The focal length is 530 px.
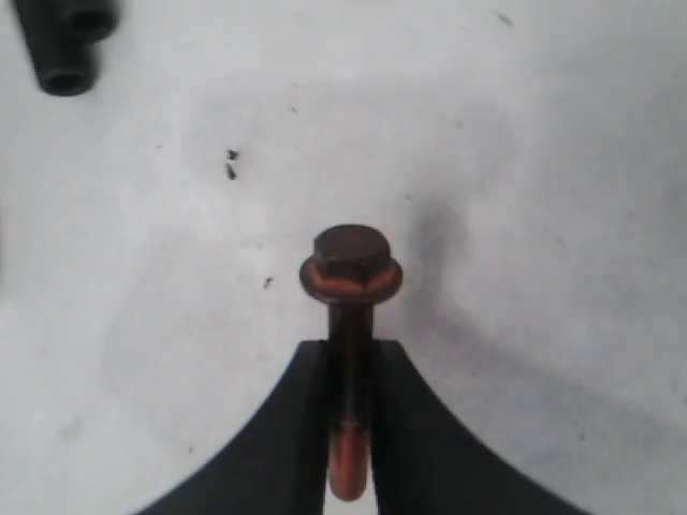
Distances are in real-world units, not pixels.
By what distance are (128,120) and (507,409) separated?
5.76 inches

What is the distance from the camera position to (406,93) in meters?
0.135

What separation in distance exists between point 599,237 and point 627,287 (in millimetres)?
12

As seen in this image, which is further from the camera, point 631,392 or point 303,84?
point 303,84

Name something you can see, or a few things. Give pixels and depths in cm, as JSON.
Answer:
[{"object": "bolt", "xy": [353, 263], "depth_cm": 9.3}]

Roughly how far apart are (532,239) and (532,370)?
0.101 ft

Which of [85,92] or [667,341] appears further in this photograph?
[85,92]

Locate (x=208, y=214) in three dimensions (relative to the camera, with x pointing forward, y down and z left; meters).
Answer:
(0.165, -0.007, 0.042)

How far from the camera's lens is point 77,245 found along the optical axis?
19.2cm

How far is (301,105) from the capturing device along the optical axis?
0.149 m

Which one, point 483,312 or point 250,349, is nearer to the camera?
point 483,312

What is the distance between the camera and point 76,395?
7.63 inches

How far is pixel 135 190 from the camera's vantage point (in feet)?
0.586

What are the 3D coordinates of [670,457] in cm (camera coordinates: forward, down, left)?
(11.3, 4.7, -6.9)

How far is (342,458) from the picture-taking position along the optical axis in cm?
11.7

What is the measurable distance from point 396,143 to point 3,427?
0.641 feet

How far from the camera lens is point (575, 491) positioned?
122 mm

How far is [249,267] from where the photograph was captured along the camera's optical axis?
0.159m
